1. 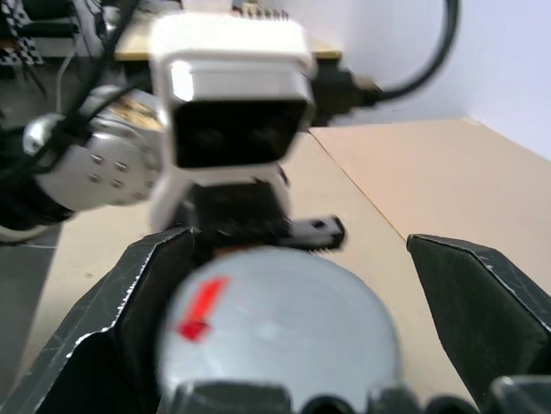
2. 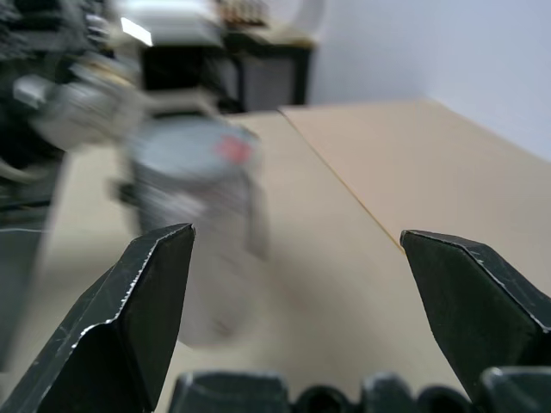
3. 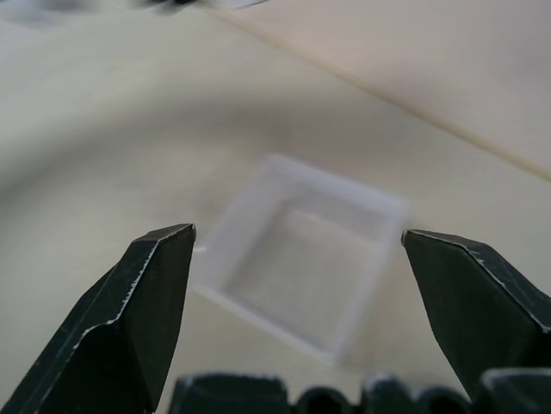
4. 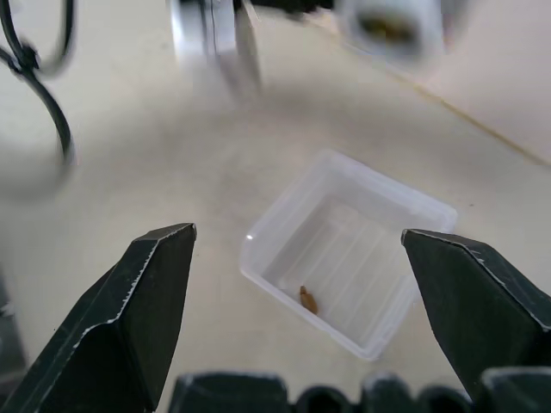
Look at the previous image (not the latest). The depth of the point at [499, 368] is 65mm.
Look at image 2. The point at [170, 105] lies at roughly 196mm from the camera.
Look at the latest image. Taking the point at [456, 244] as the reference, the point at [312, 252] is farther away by 182mm.
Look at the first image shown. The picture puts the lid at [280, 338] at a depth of 72mm.
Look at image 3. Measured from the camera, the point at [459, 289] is 76mm away.
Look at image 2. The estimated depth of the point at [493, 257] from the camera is 71mm.
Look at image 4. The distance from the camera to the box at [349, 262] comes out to 253mm.
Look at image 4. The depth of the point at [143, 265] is 68mm.
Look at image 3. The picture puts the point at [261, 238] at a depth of 270mm.
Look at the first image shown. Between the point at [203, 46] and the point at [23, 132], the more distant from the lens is the point at [23, 132].
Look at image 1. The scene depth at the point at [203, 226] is 127mm.
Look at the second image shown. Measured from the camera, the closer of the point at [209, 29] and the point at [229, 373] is the point at [229, 373].
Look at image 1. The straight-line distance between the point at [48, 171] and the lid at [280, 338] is 163mm.
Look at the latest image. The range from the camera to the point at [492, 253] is 73mm.
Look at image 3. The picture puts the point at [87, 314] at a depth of 60mm.
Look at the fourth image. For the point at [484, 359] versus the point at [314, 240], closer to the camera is the point at [484, 359].
